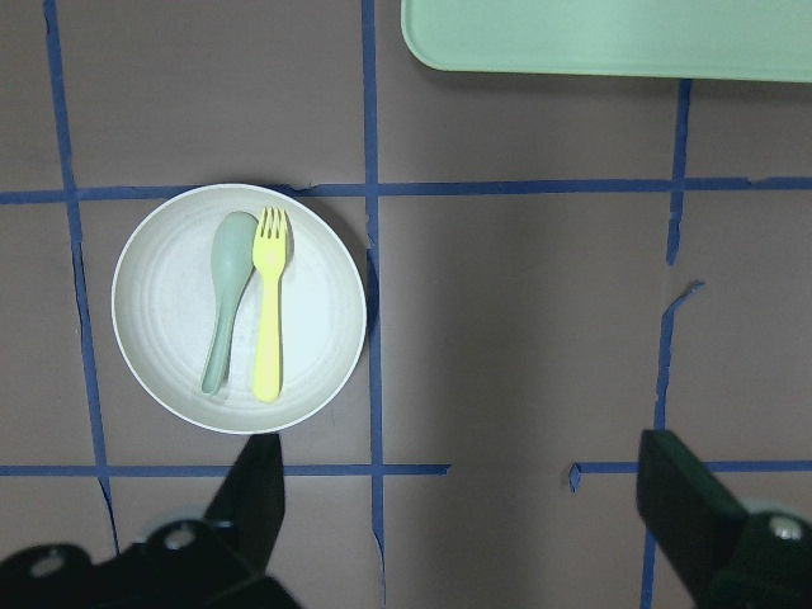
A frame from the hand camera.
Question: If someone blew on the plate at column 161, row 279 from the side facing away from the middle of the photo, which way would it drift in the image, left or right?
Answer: right

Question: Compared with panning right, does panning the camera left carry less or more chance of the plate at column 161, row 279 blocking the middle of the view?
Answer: more

